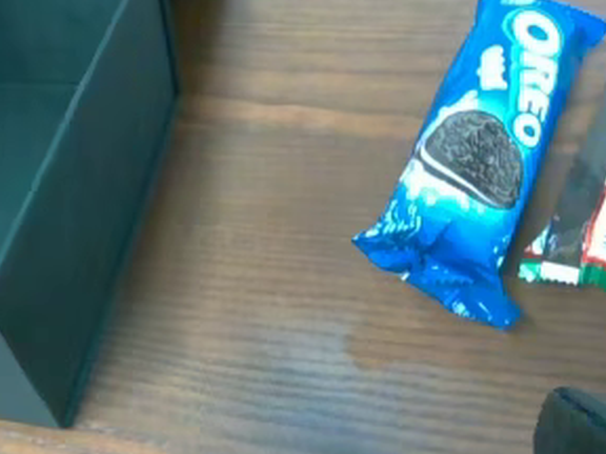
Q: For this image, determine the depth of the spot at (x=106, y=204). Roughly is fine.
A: About 24 cm
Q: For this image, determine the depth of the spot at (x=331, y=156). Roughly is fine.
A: About 31 cm
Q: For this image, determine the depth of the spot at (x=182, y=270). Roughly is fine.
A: About 27 cm
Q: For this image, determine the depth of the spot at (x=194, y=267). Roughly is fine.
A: About 27 cm
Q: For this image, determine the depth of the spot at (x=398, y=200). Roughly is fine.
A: About 24 cm
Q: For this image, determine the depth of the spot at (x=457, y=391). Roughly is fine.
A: About 24 cm
